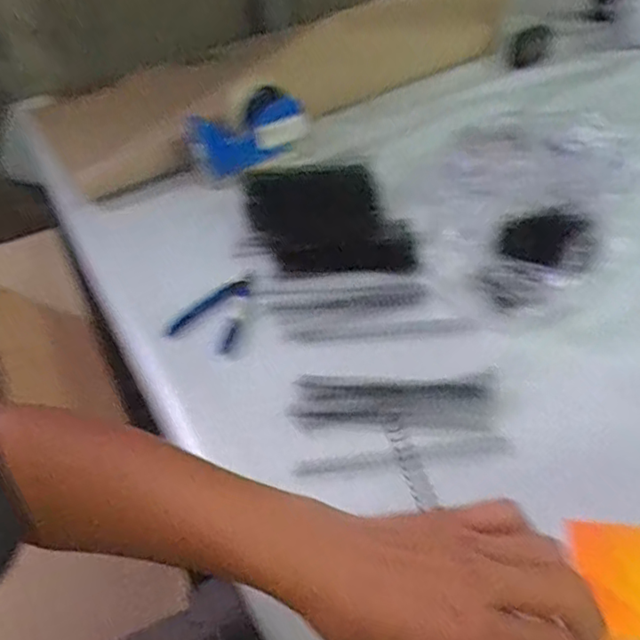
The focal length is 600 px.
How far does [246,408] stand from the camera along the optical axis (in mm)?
499

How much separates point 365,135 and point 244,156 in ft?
0.557

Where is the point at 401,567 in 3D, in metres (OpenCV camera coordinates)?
(0.036, 0.109, 0.262)

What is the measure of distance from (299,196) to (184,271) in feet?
0.745

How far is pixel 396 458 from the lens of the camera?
454 mm

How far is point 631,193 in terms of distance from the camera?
0.613 meters

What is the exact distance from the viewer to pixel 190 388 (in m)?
0.520

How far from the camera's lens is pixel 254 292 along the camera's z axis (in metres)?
0.617

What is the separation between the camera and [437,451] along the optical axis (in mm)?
457

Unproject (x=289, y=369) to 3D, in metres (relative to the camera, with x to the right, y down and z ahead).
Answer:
(-0.027, 0.043, 0.526)

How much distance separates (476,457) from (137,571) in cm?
33.5

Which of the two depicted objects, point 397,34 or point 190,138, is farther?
point 397,34

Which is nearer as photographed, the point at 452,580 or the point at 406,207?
the point at 452,580

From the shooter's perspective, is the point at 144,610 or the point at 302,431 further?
the point at 144,610

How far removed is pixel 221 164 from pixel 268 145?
66mm

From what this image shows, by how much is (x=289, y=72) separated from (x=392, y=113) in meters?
0.176

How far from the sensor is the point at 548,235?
1.933 ft

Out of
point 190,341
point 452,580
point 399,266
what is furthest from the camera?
point 399,266

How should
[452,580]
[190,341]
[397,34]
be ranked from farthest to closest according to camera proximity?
[397,34] → [190,341] → [452,580]

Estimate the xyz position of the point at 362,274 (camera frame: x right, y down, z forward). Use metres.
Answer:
(0.044, -0.048, 0.623)

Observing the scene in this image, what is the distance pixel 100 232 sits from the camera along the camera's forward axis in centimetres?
78.7

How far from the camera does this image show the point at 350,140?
2.606 ft

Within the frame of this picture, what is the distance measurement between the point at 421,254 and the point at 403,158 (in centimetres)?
20.1
